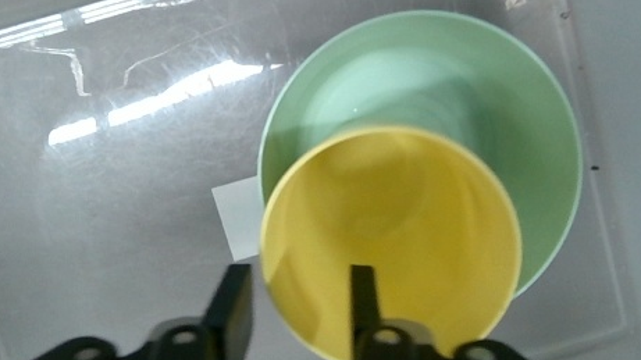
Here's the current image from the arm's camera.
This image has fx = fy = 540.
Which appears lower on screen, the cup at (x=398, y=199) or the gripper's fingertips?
The gripper's fingertips are lower in the image.
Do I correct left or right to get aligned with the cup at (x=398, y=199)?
Right, judging by the image.
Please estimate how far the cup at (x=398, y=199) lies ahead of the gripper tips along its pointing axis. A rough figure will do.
Close to 7cm.
